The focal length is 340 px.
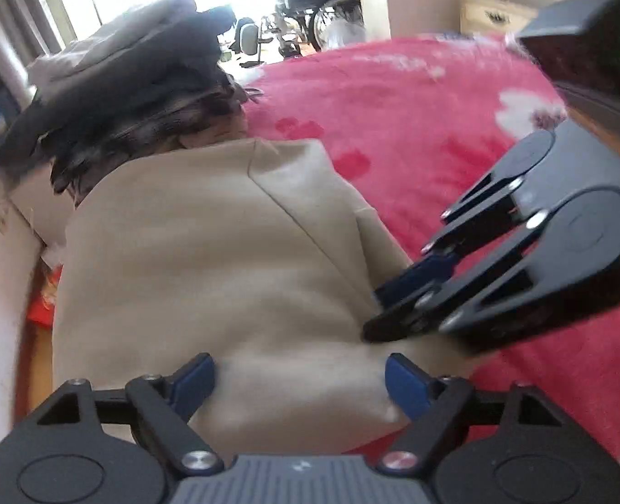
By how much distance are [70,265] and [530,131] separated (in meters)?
0.501

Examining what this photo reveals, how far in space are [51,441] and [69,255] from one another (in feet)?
0.637

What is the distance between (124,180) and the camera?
9.26 inches

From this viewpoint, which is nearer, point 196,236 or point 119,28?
point 196,236

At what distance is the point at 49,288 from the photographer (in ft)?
3.170

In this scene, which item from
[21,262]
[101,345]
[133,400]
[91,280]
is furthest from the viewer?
[21,262]

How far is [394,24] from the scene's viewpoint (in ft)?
4.874

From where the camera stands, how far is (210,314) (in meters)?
0.153

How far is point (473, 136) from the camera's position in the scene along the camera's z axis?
34.6cm

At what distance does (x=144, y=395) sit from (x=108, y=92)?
333 mm

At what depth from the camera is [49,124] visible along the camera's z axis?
263mm

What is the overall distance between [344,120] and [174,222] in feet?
0.916

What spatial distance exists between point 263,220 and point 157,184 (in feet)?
0.317

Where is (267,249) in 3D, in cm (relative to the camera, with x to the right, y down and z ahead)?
(-2.3, -0.2, 18.4)

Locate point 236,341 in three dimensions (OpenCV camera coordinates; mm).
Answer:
(-32, 39, 141)

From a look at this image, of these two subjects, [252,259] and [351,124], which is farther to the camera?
[351,124]

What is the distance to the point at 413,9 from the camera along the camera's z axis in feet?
4.641

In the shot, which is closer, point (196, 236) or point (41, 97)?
point (196, 236)

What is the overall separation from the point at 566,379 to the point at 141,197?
31.1 centimetres

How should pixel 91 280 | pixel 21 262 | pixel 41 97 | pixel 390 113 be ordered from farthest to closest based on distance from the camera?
1. pixel 21 262
2. pixel 390 113
3. pixel 41 97
4. pixel 91 280

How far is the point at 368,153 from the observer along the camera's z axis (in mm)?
342

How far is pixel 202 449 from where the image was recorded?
60mm

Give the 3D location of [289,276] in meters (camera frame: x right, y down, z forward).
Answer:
(-0.010, 0.012, 0.169)
